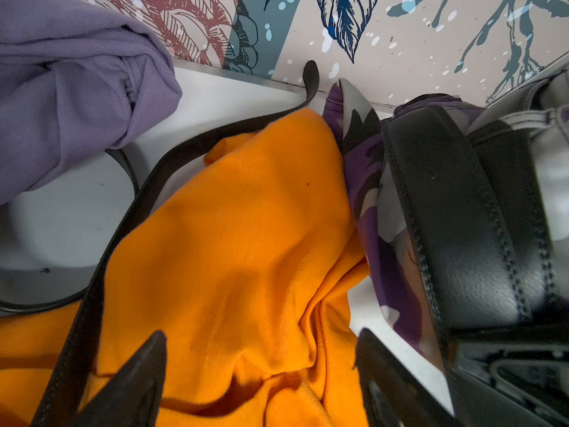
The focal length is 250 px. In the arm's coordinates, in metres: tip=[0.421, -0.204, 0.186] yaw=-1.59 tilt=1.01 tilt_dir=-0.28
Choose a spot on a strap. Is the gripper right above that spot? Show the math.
Strap: pixel (56, 409)
Going straight down, the gripper lands at: (211, 341)
Gap right in the picture ≈ -0.078 m
Gap up in the picture ≈ -0.031 m
Picture right, in the arm's axes = (cos(yaw), sin(yaw)) = (cos(-1.59), sin(-1.59)) = (-0.019, -1.000)
Picture up, in the arm's axes = (-sin(yaw), cos(yaw)) = (1.000, -0.019)
Move = gap right × picture right + gap up × picture up = -0.078 × (-0.019, -1.000) + (-0.031) × (1.000, -0.019) = (-0.030, 0.079) m
Target = tip + move = (0.421, -0.204) + (-0.030, 0.079) = (0.391, -0.125) m
Distance to move = √((-0.030)² + 0.079²) = 0.085 m
Lined up (within 0.02 m)? 0.085 ≥ 0.02, so no
